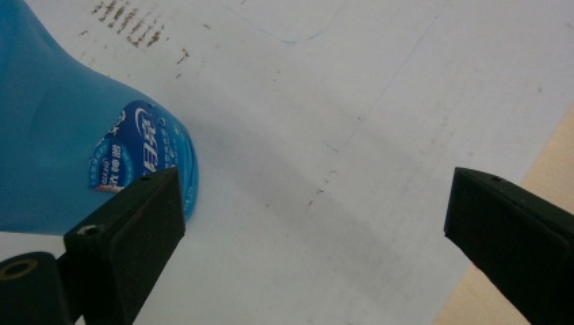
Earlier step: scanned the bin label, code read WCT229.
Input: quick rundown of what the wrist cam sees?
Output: A translucent blue plastic container with a dark blue label sits at the left, next to the left gripper finger. The surface below is white with dark scuffs and marks, and a tan strip shows at the lower right. Two black gripper fingers come in from the bottom left and the right edge.
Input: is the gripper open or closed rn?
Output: The gripper is open, with a wide gap between its two fingers.
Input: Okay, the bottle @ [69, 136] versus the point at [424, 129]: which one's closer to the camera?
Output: the bottle @ [69, 136]
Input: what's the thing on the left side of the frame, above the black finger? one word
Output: Bottle
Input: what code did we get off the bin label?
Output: It was WCT229
